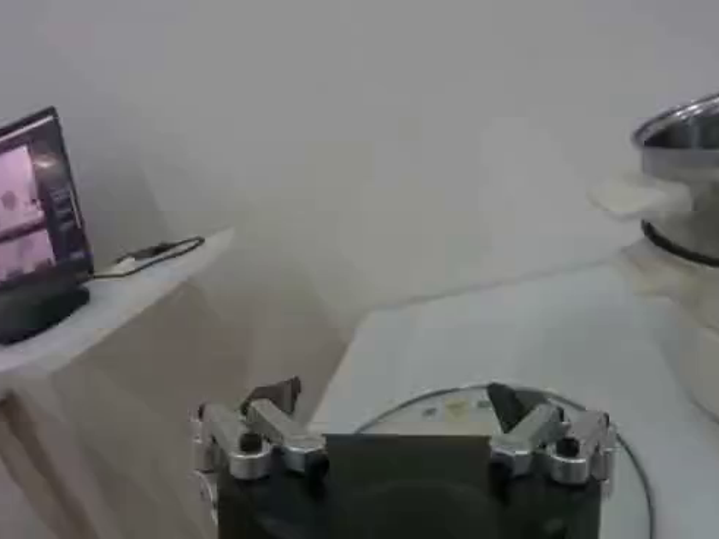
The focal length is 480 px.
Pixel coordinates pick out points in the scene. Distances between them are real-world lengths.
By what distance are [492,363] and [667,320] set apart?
0.623ft

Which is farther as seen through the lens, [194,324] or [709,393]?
[194,324]

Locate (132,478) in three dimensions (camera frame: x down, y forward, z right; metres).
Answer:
(0.519, 1.206, -0.563)

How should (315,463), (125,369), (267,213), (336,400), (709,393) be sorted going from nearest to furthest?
1. (315,463)
2. (709,393)
3. (336,400)
4. (267,213)
5. (125,369)

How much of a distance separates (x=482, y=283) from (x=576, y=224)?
6.31 inches

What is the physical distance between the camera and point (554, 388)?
18.60 inches

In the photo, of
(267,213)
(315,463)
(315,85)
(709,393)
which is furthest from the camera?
(267,213)

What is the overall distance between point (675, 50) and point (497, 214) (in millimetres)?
287

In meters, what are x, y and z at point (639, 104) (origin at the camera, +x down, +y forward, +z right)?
(-0.207, 0.593, 0.351)

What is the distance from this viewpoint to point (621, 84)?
1.937ft

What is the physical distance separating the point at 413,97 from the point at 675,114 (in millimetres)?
347

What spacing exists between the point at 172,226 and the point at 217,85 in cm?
26.9

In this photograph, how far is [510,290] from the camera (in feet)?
2.292

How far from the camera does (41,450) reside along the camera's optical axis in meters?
1.271

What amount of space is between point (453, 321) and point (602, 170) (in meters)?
0.285

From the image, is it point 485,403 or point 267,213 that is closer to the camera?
point 485,403

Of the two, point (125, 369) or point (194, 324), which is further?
point (125, 369)

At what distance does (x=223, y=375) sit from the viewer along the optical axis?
985 mm

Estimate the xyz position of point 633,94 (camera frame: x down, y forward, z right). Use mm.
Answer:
(-219, 591, 342)

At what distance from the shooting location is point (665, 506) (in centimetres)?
32.4

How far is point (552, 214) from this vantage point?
676 millimetres

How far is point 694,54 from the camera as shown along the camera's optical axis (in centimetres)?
55.5

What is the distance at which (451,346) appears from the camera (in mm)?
614
